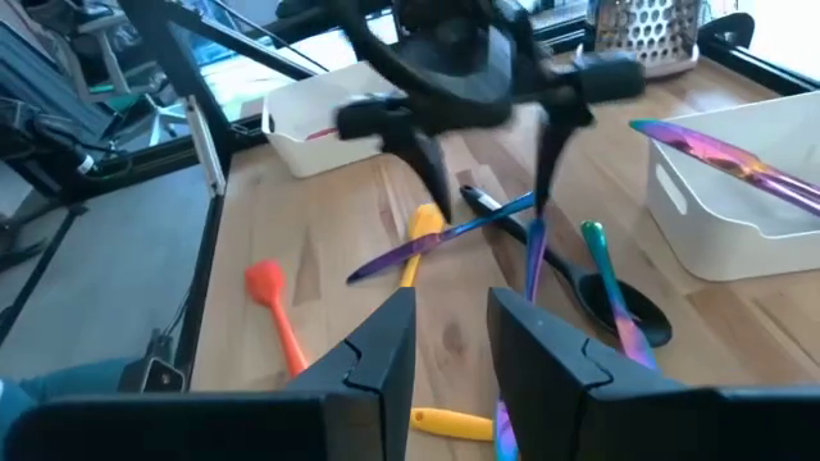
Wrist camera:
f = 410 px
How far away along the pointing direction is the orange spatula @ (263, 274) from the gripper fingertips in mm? The along-axis distance from the fingertips to the orange spatula @ (263, 274) works out to 316mm.
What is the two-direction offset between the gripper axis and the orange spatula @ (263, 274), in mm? In the tool frame, pointing the fingers straight at the orange spatula @ (263, 274) calls for a shift of 183mm left and 152mm down.
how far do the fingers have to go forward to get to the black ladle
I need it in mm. To be level with the black ladle, the gripper must still advance 183mm.
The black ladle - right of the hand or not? Yes
